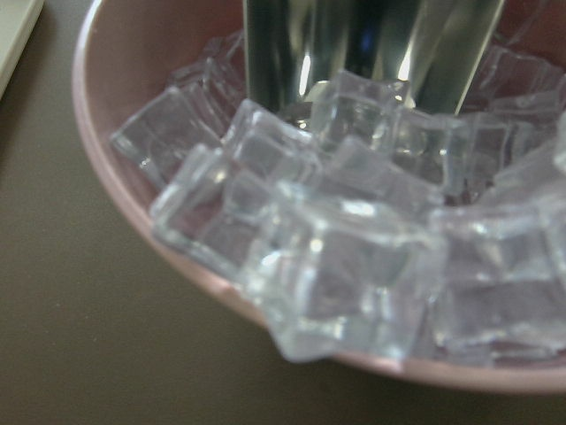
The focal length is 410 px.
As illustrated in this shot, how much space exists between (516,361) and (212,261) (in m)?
0.075

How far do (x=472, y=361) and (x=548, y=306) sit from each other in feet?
0.098

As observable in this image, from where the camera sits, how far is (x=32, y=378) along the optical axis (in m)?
0.183

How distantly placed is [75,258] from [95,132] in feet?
0.354

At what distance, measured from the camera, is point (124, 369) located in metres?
0.182

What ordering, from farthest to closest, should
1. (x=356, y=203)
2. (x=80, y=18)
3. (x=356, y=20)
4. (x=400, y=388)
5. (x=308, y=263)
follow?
(x=80, y=18)
(x=400, y=388)
(x=356, y=20)
(x=356, y=203)
(x=308, y=263)

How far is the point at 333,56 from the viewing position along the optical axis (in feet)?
0.521

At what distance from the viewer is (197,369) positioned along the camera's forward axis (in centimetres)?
18.0

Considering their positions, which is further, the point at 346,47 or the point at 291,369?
the point at 291,369

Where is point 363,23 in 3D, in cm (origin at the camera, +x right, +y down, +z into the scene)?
(2.9, -6.9, 14.9)

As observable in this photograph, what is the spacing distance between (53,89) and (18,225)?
0.087 metres

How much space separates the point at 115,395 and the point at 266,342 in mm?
69

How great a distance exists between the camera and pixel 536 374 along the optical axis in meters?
0.085

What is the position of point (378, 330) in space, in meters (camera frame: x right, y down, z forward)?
(0.022, 0.027, 0.096)

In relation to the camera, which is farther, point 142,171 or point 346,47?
point 346,47

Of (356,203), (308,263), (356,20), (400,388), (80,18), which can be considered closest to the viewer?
(308,263)

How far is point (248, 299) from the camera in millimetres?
99

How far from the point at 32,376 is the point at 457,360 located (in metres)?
0.181

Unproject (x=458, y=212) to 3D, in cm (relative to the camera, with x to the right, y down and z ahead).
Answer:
(5.2, -0.1, 12.2)

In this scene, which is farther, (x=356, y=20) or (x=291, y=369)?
(x=291, y=369)

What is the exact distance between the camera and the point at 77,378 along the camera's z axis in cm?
18.2

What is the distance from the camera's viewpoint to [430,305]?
0.350 ft

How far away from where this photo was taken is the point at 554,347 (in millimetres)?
97
